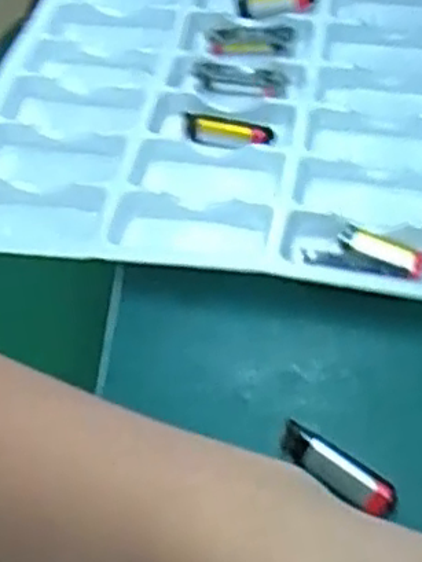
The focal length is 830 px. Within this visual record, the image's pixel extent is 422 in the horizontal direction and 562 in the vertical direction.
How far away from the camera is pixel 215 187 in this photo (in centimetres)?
55.7

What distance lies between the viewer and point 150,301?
523 millimetres

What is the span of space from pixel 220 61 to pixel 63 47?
12.8 centimetres

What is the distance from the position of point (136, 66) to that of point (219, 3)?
0.09 metres

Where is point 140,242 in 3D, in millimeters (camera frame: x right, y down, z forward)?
(-45, -26, 540)

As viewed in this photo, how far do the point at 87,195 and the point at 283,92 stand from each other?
169mm

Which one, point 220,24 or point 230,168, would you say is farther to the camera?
point 220,24

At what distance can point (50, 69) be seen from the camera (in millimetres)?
655

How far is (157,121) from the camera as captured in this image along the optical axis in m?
0.60

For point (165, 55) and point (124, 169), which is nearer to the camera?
point (124, 169)

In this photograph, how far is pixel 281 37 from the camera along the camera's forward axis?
2.122 ft

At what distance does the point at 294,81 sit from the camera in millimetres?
617

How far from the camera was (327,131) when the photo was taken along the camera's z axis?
0.58 meters

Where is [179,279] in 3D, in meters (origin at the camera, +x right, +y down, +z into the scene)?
(-0.019, -0.002, 0.518)

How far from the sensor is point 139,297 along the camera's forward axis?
52.4 centimetres

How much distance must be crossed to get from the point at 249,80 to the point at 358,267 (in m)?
0.20

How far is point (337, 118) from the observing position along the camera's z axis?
59.2 cm

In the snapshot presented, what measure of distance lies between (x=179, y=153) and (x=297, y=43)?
0.14 metres

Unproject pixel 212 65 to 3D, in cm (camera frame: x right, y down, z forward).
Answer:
(0.1, -17.1, 64.7)

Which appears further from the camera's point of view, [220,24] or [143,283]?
[220,24]

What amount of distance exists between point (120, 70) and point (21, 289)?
8.39 inches
